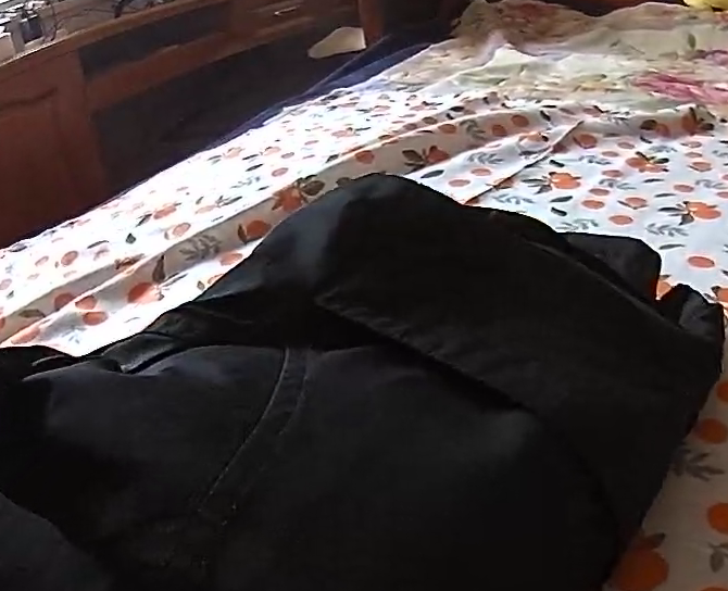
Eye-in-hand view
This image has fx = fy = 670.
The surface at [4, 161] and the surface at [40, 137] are 9 centimetres apart.
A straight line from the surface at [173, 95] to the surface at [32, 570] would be 150 centimetres long.
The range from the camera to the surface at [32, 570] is 17 centimetres.
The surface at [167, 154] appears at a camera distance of 154 centimetres.
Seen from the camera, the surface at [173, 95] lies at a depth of 152 centimetres.
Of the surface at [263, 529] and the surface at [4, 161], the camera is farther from the surface at [4, 161].
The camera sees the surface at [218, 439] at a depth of 17 centimetres.
